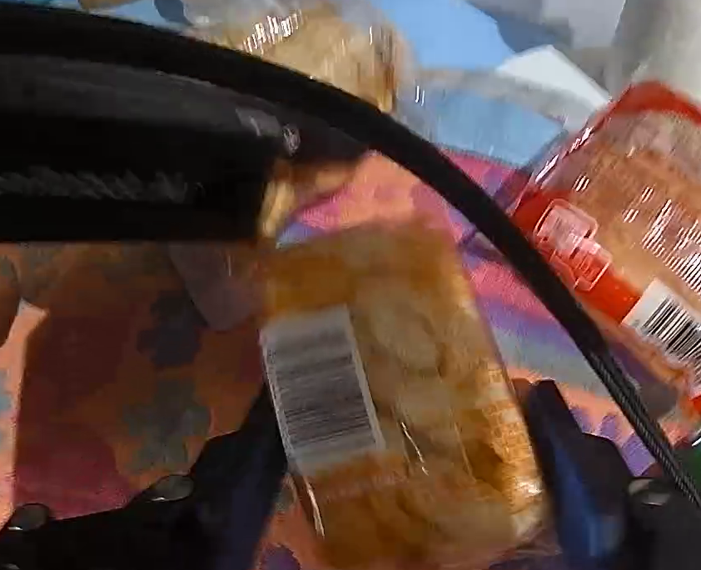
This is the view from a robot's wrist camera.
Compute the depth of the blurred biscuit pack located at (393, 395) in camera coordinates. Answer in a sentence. Along the camera's viewing axis, the blurred biscuit pack located at (393, 395) is 8.8 cm out.
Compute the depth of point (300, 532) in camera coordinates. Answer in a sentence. Along the camera's viewing axis, point (300, 532) is 11.0 cm out.
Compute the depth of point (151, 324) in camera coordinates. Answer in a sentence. Along the camera's viewing axis, point (151, 324) is 14.3 cm out.
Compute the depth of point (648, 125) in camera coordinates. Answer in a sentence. Along the camera's viewing axis, point (648, 125) is 10.3 cm out.
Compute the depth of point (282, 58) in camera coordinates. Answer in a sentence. Along the camera's viewing axis, point (282, 58) is 13.8 cm out.
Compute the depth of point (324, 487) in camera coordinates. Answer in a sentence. Along the camera's viewing axis, point (324, 487) is 8.2 cm out.
